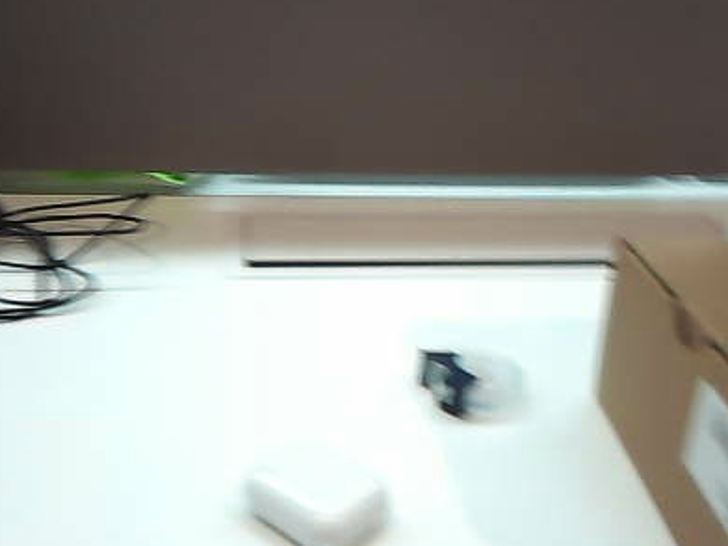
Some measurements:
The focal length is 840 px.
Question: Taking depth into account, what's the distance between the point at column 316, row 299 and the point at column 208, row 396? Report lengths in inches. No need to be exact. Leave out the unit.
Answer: 5

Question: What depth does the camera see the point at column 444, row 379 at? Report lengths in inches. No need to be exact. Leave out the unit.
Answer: 17

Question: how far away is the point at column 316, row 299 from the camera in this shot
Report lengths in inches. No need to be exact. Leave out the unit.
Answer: 21

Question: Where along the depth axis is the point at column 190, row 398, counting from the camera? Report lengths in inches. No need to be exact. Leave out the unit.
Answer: 17

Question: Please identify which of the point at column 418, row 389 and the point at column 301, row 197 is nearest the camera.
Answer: point at column 418, row 389

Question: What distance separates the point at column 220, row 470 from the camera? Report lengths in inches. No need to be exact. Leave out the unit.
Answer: 15

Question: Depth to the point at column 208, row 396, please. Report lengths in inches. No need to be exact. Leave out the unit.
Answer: 17

